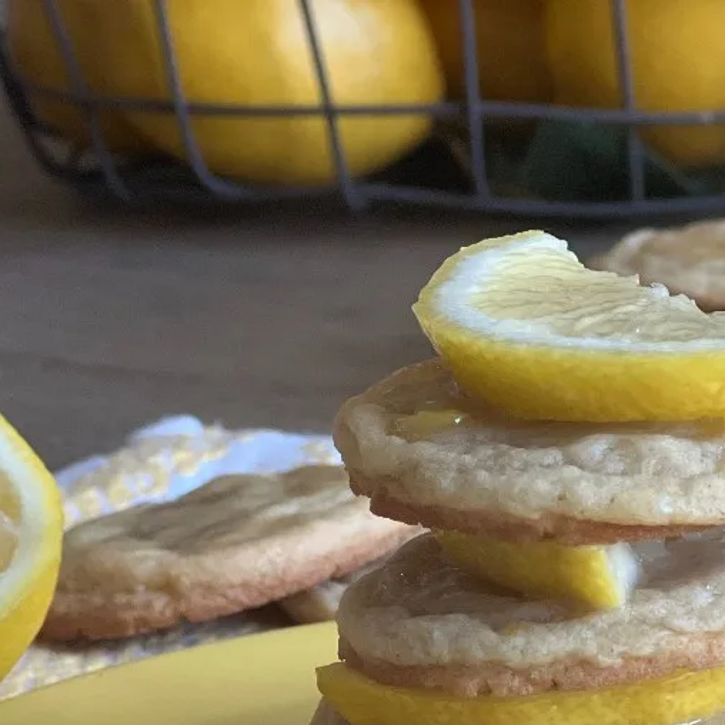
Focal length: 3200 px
Comparing the stack of cookies at column 605, row 634 and the blurred background cookie at column 214, row 554, the more distant object is the blurred background cookie.
The estimated distance from the stack of cookies at column 605, row 634 to point column 592, row 72 is 0.411 m.
Relative to the camera, the lemon slice at column 544, row 708 sits at a depth of 0.371 m.
Measured from the camera, point column 256, row 343 is 0.734 m away.
The distance from the camera to point column 615, row 431 is 0.360 m.
